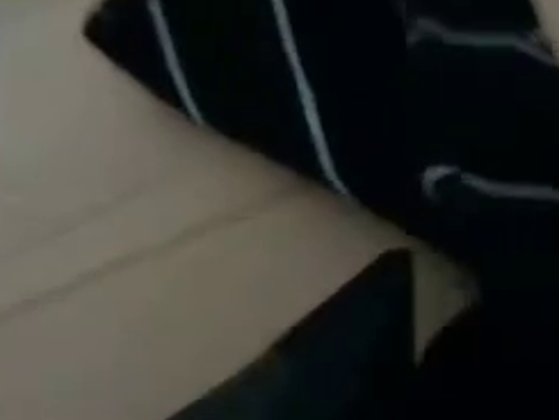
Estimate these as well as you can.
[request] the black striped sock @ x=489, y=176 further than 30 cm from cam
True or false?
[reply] false
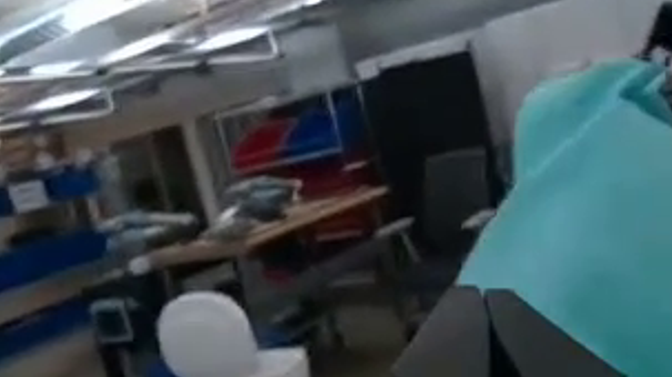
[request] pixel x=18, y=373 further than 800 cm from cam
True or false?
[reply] false
